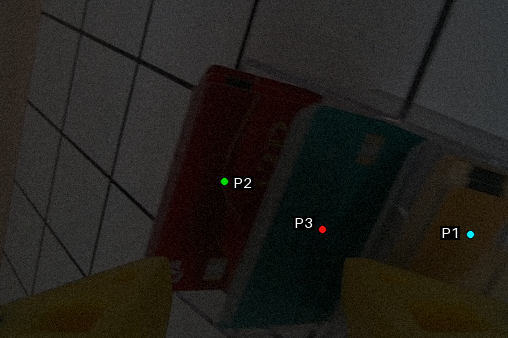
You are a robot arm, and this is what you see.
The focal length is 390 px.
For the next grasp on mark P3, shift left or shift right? right
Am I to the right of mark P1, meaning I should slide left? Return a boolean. False
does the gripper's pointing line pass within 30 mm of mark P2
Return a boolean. True
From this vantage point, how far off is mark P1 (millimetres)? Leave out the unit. 109
